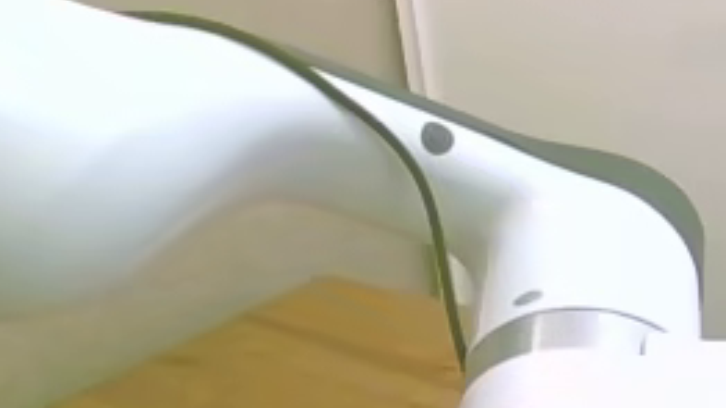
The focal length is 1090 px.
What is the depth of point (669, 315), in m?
0.41
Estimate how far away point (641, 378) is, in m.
0.38
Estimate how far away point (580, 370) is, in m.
0.38
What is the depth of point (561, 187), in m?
0.45
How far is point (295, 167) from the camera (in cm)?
42.8
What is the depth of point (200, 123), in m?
0.36
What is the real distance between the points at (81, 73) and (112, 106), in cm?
1.3
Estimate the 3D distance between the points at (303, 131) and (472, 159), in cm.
7.2
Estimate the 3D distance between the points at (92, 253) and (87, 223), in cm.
1.3
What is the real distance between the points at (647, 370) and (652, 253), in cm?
6.4
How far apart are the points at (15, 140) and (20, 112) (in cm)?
0.8
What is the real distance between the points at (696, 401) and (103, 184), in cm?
20.8
